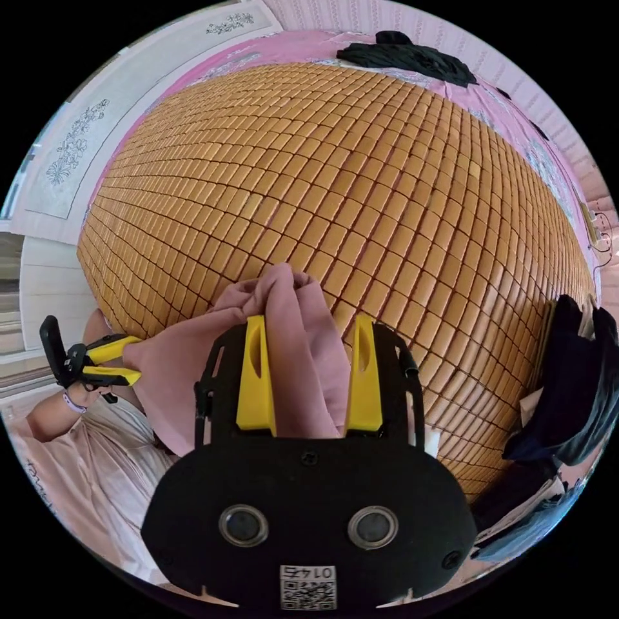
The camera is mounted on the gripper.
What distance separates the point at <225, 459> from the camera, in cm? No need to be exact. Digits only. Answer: 4
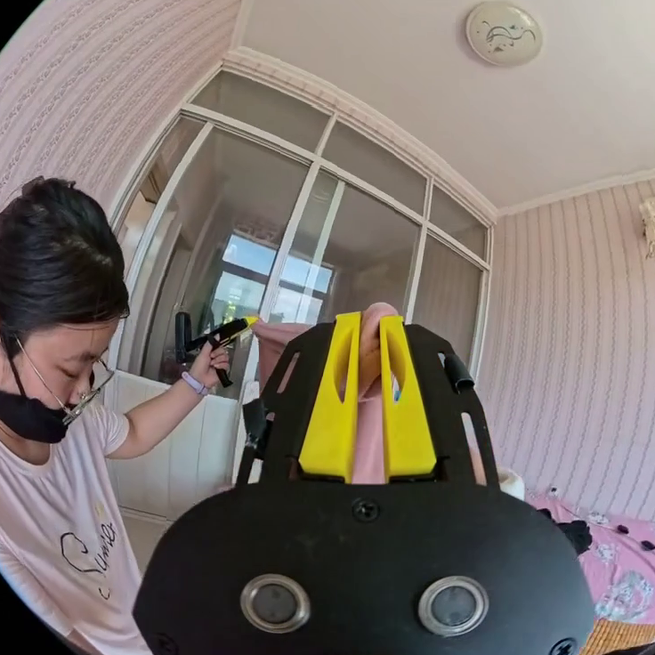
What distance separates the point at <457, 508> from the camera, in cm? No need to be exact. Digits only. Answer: 4
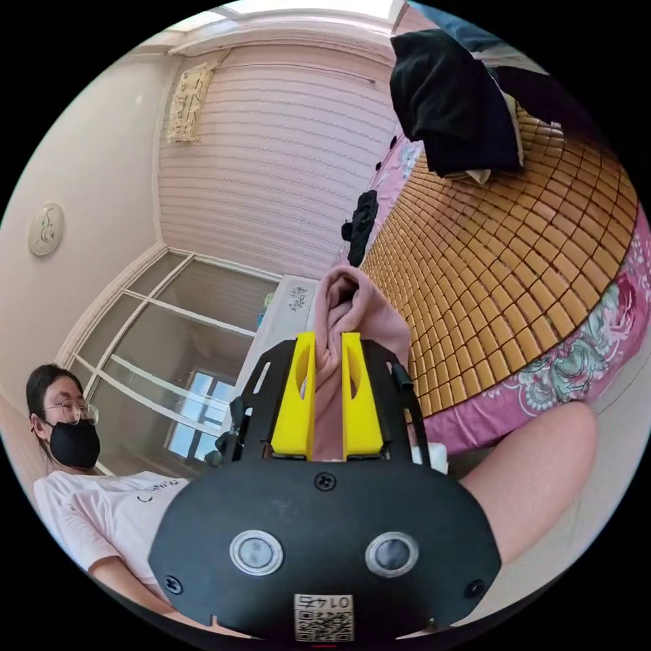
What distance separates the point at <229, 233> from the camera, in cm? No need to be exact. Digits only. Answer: 179
